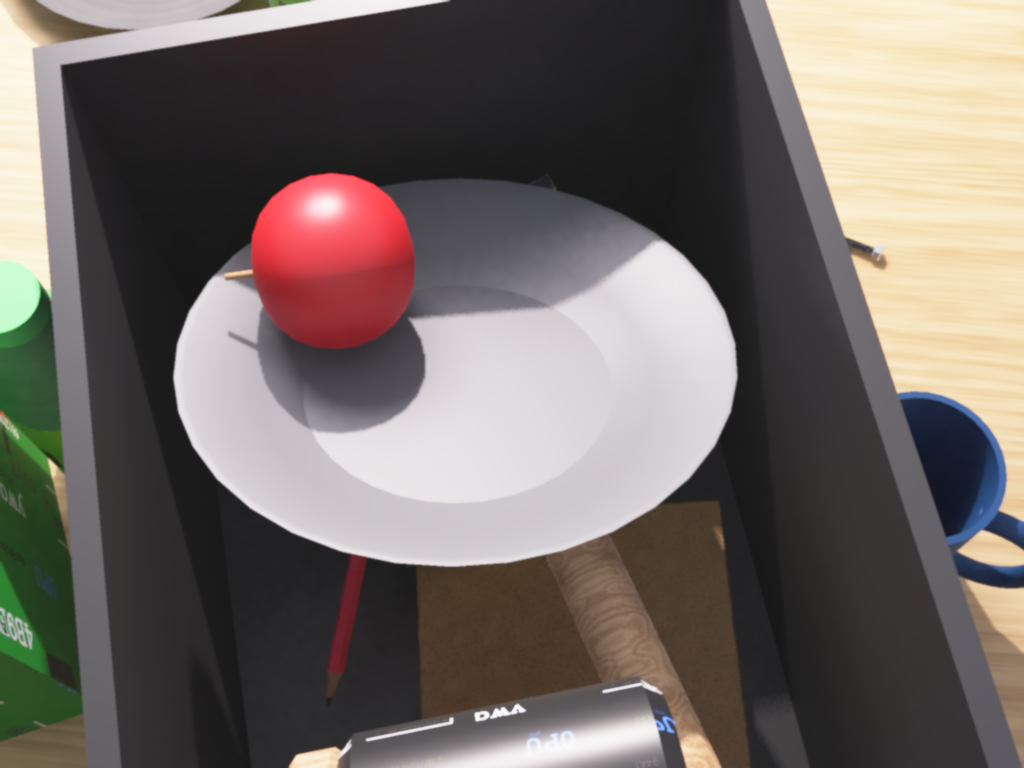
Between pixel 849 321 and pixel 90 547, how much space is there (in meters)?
0.248

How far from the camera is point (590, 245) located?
0.530m

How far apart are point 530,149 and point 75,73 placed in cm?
19.6

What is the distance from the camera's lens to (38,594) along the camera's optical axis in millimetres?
554

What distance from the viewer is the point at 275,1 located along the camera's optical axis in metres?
0.677

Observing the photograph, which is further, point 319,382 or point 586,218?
point 586,218

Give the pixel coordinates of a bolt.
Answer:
(866, 248)

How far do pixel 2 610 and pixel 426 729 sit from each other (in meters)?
0.196

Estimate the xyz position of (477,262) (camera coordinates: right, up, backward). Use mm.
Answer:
(-14, 49, -536)

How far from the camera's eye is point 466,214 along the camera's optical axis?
1.779 feet

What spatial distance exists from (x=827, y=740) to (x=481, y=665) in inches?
5.74

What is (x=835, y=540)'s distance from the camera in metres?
0.486

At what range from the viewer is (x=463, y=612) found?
1.817 ft

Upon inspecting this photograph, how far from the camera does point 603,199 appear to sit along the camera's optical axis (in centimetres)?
63.7

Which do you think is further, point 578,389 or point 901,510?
point 578,389

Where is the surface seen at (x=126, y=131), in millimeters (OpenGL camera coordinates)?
(-148, 97, -513)

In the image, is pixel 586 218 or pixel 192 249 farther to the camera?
pixel 192 249

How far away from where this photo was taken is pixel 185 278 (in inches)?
24.66
